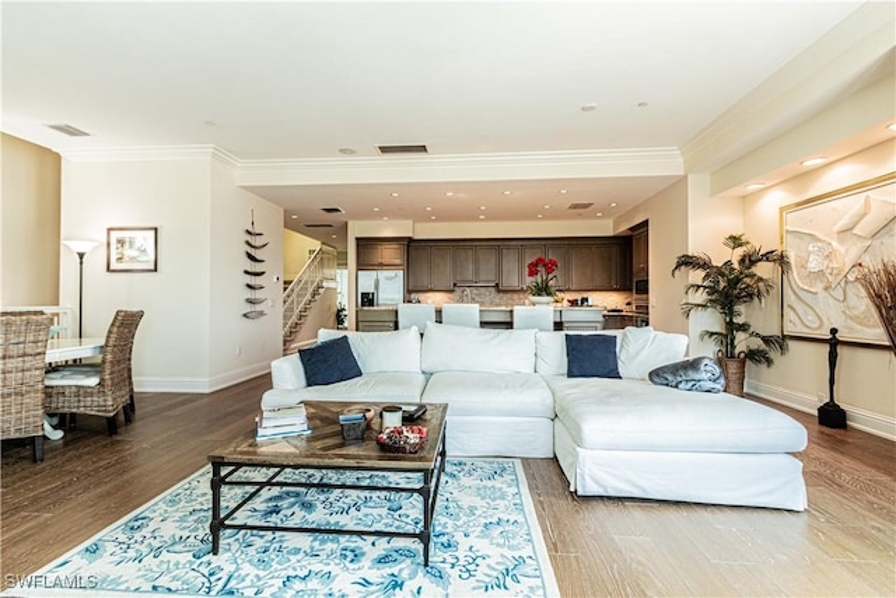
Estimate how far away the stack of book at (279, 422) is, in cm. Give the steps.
Edges: (256, 428), (308, 421)
Physical size ≈ 26.5 cm
Size in the image = √((308 − 256)² + (428 − 421)²) = 52 px
Focal length ≈ 430 px
Distance from the camera = focal length × physical size ÷ size in the image = 430 × 26.5 ÷ 52 = 219.1 cm
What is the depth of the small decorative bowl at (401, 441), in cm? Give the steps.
Edges: (376, 439), (426, 439)
Physical size ≈ 22.7 cm
Size in the image = 426 − 376 = 50 px
Distance from the camera = focal length × physical size ÷ size in the image = 430 × 22.7 ÷ 50 = 195.2 cm
